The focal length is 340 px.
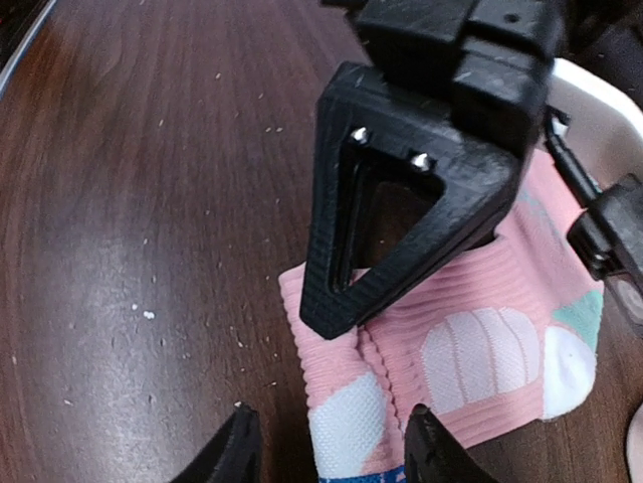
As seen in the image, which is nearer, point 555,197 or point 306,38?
point 555,197

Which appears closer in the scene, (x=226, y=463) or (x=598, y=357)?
(x=226, y=463)

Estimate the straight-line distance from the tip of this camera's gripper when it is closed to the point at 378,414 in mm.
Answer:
14

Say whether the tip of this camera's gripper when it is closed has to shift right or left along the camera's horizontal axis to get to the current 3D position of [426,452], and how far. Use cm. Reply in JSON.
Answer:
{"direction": "right", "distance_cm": 2.1}

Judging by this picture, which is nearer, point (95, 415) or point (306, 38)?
point (95, 415)

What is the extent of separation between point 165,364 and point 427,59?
0.428ft

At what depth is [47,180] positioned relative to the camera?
0.438ft

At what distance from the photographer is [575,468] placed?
0.12 meters

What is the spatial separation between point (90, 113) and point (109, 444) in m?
0.17

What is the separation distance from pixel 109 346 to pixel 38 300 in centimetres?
4.3

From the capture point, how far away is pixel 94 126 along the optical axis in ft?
0.50

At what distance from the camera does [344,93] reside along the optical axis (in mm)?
97

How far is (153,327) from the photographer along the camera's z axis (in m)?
0.12

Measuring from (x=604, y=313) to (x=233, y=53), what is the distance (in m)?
0.29

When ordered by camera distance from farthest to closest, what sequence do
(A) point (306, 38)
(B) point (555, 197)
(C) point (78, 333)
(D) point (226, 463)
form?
(A) point (306, 38)
(B) point (555, 197)
(C) point (78, 333)
(D) point (226, 463)

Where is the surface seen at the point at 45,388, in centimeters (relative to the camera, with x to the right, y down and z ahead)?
(-11.3, 6.0, 9.5)

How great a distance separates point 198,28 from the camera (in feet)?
0.67

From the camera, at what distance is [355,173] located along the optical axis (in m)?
0.11

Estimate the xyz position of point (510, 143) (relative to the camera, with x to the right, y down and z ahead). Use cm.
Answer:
(4.4, -2.3, 7.1)

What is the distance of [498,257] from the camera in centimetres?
15.4

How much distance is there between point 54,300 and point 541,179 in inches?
10.75

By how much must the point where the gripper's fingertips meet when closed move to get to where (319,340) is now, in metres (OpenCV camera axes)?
(-0.004, -0.021, 0.017)

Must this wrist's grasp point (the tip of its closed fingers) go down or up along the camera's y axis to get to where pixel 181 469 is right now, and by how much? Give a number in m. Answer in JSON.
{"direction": "down", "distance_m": 0.029}

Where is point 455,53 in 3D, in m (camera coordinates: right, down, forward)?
(0.029, -0.041, 0.064)

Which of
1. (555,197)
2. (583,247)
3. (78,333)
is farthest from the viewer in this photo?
(555,197)

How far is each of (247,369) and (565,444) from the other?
0.16m

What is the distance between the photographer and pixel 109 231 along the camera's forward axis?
0.13 meters
